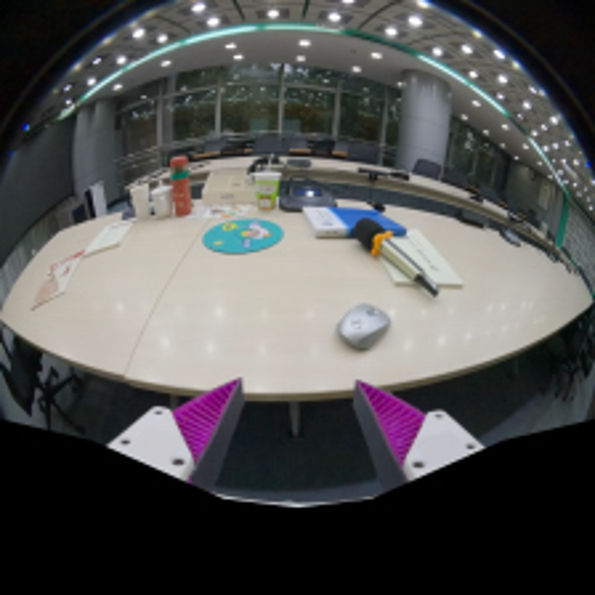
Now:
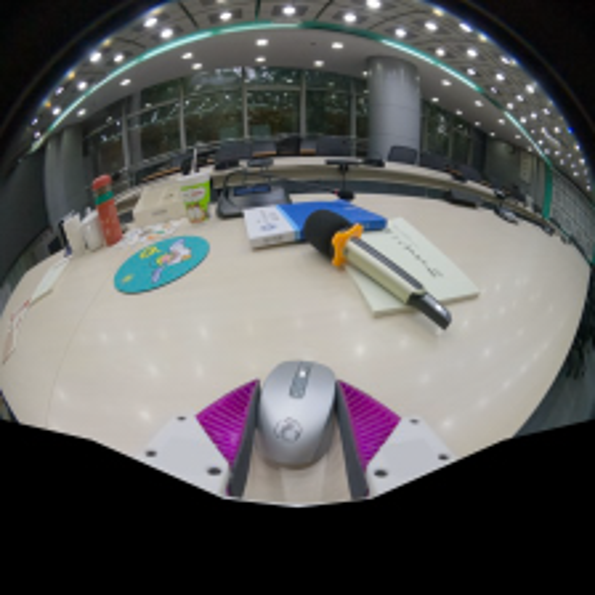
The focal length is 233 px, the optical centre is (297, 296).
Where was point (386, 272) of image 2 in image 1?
[404, 261]
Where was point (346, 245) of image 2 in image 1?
[381, 243]
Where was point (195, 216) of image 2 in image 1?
[264, 205]
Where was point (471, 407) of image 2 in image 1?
[449, 339]
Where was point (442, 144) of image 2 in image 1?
[467, 160]
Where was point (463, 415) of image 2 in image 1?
[444, 341]
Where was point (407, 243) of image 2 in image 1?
[419, 247]
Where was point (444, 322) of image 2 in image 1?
[434, 292]
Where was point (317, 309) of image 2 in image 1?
[363, 277]
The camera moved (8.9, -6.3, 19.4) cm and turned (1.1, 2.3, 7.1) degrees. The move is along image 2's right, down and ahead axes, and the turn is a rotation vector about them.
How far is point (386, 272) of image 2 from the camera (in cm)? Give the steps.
In image 1: (404, 261)
Lens distortion: too large to triangulate
Depth by eye ≈ 28.4 cm
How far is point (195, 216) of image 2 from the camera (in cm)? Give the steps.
In image 1: (264, 205)
Lens distortion: too large to triangulate
Depth by eye ≈ 52.8 cm
